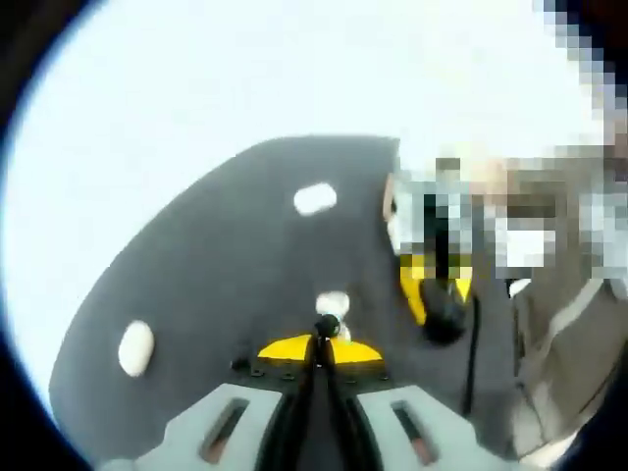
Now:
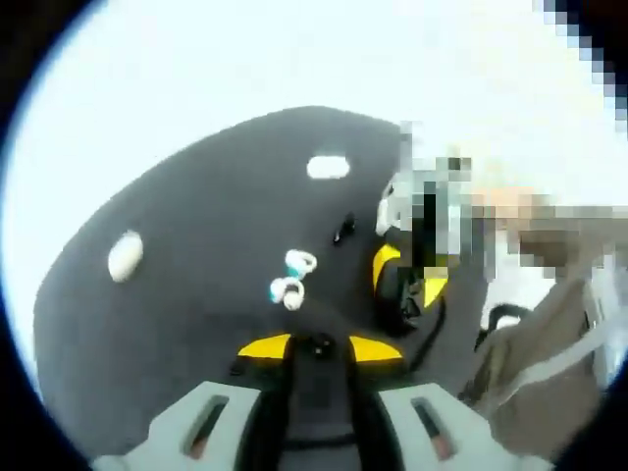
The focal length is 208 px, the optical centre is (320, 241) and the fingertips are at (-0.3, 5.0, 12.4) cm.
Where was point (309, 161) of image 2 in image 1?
[294, 197]
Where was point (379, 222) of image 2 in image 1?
[394, 243]
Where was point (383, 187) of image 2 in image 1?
[380, 207]
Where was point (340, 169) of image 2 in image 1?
[328, 198]
